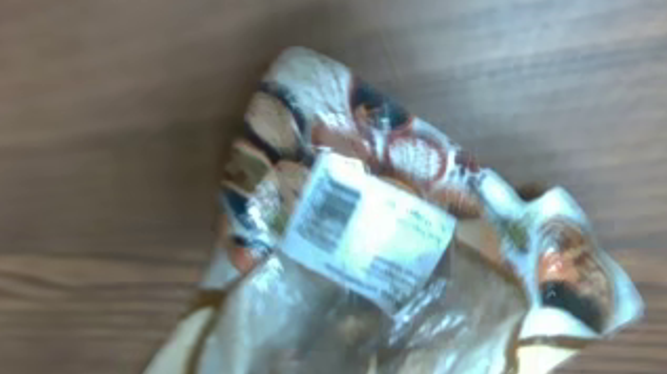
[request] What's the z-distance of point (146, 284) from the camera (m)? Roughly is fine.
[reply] 0.26 m
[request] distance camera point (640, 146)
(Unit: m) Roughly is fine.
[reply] 0.24 m
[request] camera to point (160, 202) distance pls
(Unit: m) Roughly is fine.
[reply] 0.26 m
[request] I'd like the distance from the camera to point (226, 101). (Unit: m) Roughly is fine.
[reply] 0.25 m
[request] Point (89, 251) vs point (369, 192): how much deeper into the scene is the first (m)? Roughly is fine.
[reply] 0.05 m
